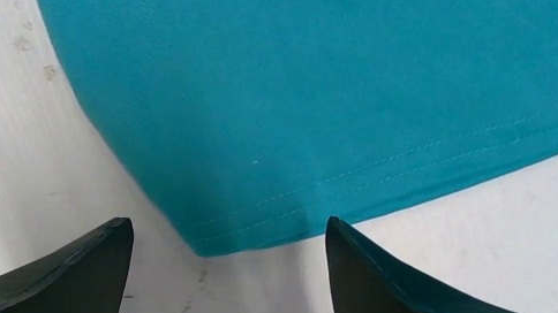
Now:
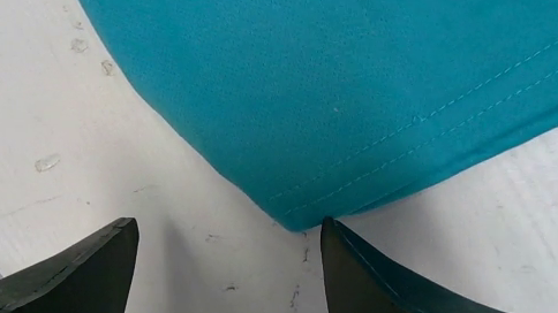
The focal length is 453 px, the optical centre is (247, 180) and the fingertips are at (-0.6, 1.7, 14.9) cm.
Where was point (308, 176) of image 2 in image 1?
[225, 213]
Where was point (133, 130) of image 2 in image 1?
[61, 137]
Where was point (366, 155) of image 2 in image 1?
[272, 204]
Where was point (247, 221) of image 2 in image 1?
[155, 240]
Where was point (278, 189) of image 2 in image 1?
[197, 219]
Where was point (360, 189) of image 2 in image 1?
[263, 230]
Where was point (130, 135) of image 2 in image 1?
[58, 141]
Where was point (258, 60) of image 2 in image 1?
[201, 105]
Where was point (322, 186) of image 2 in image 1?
[234, 223]
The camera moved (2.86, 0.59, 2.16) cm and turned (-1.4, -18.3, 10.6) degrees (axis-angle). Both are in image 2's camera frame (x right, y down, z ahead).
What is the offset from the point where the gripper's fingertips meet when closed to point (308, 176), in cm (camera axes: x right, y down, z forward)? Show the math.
Match in image 1: (225, 213)
Lens distortion: small
Corrected for the turn = (225, 213) rotated by (1.4, 18.3, -10.6) degrees = (378, 193)
Shift in x = 378 − 308 = 70 px
Pixels from centre = 378 − 247 = 131 px
Depth = (focal length × move right − pixels from centre × move ahead) / shift = (453 × 2.86 − 131 × 2.16) / 70 = (1295.58 − 282.96) / 70 = 1012.62 / 70 = 14.5 cm
Right of the camera = (x − centre x) × depth / focal length = (308 − 247) × 14.5 / 453 = 2.0 cm
Down from the camera = (y − centre y) × depth / focal length = (176 − 180) × 14.5 / 453 = -0.1 cm
From the fingertips = (right, down, depth) − fingertips = (2.0, -0.1, 14.5) − (-0.6, 1.7, 14.9) = (2.6, -1.8, -0.4) cm
If I closed now, would that point be between the fingertips? maybe
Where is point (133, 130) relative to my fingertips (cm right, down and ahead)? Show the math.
Match in image 1: (61, 137)
Lens distortion: small
Corrected for the turn = (61, 137) rotated by (1.4, 18.3, -10.6) degrees = (209, 149)
Shift in x = 209 − 133 = 76 px
Pixels from centre = 209 − 247 = -38 px
Depth = (focal length × move right − pixels from centre × move ahead) / shift = (453 × 2.86 − (-38) × 2.16) / 76 = (1295.58 − (-82.08)) / 76 = 1377.66 / 76 = 18.1 cm
Right of the camera = (x − centre x) × depth / focal length = (133 − 247) × 18.1 / 453 = -4.6 cm
Down from the camera = (y − centre y) × depth / focal length = (130 − 180) × 18.1 / 453 = -2.0 cm
From the fingertips = (right, down, depth) − fingertips = (-4.6, -2.0, 18.1) − (-0.6, 1.7, 14.9) = (-4.0, -3.7, 3.2) cm
If I closed now, would that point be between the fingertips? no
